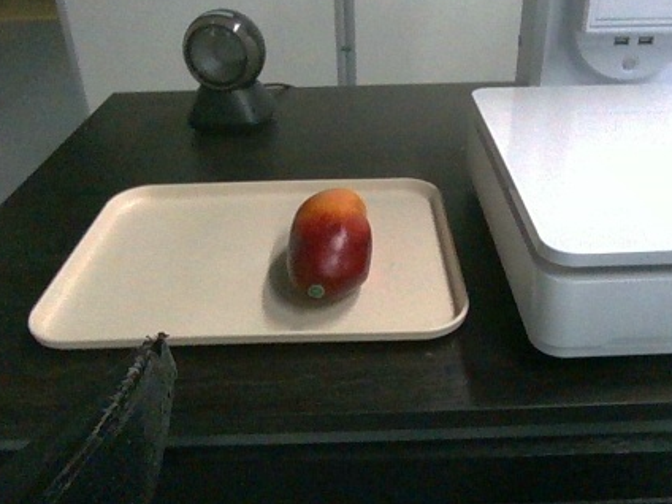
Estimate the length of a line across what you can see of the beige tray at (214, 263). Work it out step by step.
True size ≈ 30.4 cm
Edges: (61, 267), (455, 257)
Size in pixels = √((455 - 61)² + (267 - 257)²) = 394 px
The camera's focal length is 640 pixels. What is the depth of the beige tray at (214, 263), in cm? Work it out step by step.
Depth = focal length × true size / size in pixels = 640 × 30.4 / 394 = 49.4 cm
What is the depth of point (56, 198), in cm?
61.8
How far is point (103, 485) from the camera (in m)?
0.079
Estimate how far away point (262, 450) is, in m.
0.376
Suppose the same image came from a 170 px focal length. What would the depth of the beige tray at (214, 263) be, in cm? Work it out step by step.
Depth = focal length × true size / size in pixels = 170 × 30.4 / 394 = 13.1 cm
